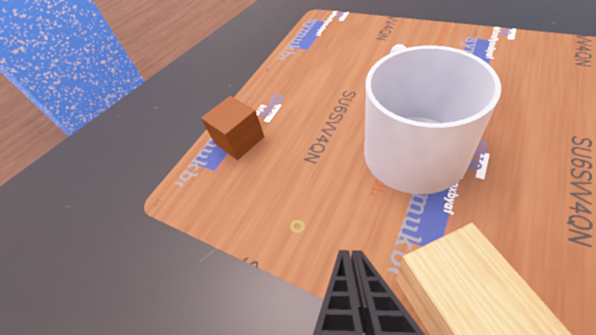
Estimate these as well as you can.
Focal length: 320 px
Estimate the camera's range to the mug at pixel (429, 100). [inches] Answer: 11.1 inches
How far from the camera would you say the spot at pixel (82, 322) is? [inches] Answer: 9.3 inches
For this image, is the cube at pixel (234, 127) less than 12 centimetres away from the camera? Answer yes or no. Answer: no
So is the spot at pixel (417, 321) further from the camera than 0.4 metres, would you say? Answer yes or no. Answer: no
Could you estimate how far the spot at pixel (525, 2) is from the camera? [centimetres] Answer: 39.8 centimetres
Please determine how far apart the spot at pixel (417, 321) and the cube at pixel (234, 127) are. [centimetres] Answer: 20.6 centimetres
